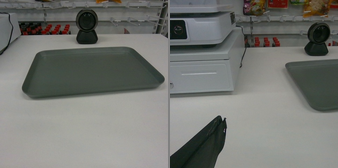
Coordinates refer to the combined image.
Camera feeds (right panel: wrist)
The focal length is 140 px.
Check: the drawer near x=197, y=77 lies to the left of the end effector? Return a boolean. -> true
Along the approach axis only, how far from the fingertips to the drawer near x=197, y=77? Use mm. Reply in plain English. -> About 219 mm.
